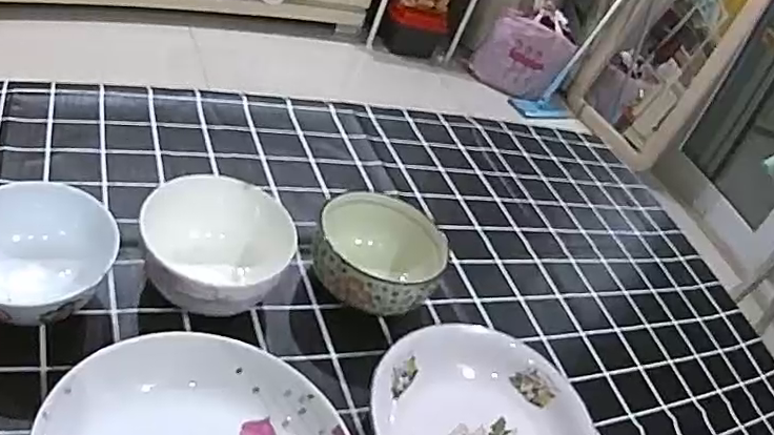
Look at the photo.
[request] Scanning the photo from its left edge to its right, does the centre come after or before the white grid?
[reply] before
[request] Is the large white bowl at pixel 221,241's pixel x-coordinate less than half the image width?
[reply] yes
